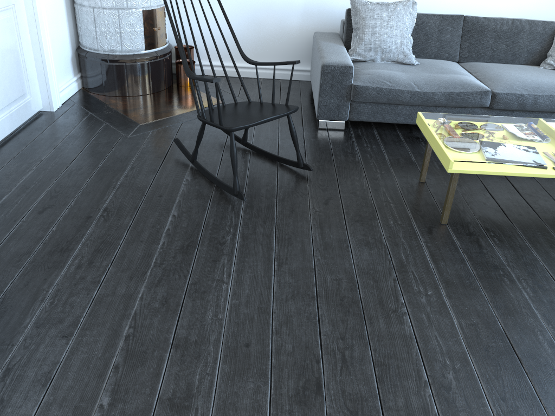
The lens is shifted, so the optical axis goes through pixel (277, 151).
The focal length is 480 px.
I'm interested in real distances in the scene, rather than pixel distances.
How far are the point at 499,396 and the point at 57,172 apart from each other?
2.36 meters

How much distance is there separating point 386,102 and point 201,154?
51.7 inches

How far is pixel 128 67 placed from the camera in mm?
3717

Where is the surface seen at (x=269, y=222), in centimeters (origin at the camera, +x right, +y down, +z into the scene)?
(-4, 35, 235)

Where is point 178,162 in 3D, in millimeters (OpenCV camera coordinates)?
(-596, 70, 2860)

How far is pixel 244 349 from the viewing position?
5.43ft

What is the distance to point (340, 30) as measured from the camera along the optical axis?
13.3 feet

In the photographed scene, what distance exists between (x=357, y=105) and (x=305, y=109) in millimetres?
559

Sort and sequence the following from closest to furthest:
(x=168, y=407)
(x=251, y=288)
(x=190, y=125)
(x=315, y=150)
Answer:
(x=168, y=407), (x=251, y=288), (x=315, y=150), (x=190, y=125)

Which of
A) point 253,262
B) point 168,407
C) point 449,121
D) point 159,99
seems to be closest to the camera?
point 168,407

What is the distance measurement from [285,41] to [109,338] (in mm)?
3166

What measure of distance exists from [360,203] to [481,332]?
3.03 ft

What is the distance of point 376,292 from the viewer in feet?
6.37

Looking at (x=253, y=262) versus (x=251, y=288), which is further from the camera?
(x=253, y=262)

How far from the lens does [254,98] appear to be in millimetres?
3923

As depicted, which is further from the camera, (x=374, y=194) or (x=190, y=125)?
(x=190, y=125)

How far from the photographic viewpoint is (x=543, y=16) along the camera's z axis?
416 centimetres

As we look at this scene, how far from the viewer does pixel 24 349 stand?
5.27 ft

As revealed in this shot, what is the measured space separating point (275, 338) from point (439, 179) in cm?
157

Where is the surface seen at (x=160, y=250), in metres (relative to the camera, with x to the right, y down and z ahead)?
(-0.52, 0.44, 2.11)

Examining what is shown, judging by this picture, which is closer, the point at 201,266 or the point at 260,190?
the point at 201,266

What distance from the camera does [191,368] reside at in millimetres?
1574

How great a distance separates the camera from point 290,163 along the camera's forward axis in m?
2.86
